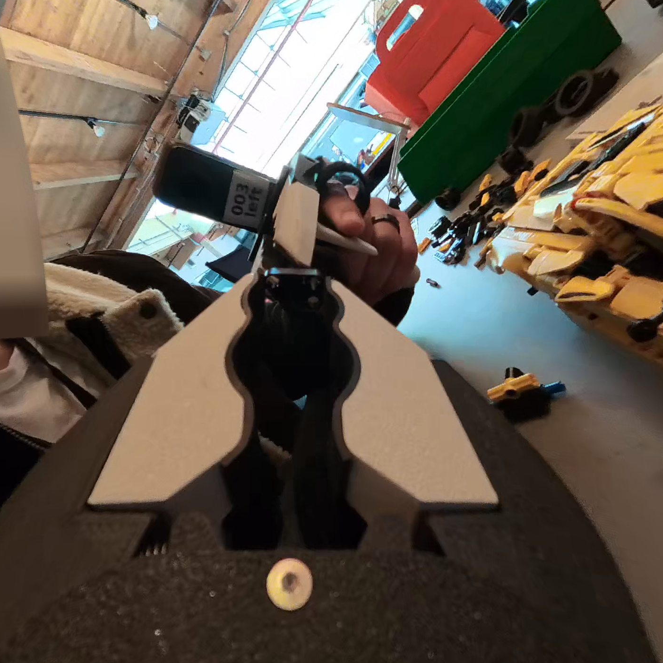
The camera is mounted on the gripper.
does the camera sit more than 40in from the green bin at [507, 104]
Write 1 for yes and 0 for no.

0

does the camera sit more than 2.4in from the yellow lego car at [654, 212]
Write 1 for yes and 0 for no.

1

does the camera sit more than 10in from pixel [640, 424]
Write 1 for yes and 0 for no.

0

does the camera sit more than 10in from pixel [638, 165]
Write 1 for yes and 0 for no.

0

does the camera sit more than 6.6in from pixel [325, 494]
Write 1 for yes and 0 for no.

1

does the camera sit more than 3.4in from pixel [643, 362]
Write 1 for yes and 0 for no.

1

